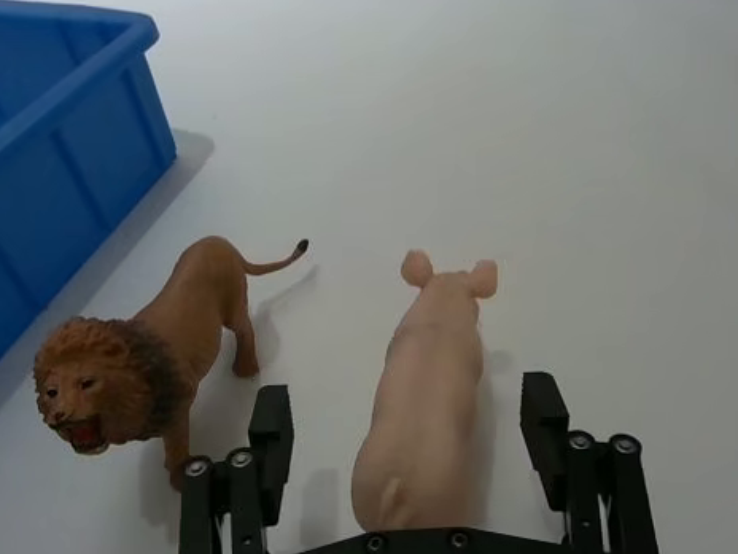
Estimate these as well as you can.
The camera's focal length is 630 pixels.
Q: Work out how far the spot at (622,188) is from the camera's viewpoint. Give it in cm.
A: Approximately 27.6 centimetres.
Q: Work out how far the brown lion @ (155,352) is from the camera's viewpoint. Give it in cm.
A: Approximately 16.7 centimetres.
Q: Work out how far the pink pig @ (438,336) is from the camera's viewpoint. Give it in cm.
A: Approximately 17.9 centimetres.
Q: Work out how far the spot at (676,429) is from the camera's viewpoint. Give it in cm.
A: Approximately 20.0 centimetres.
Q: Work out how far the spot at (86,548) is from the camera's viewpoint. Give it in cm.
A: Approximately 19.4 centimetres.
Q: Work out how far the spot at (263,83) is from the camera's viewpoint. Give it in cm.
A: Approximately 36.5 centimetres.
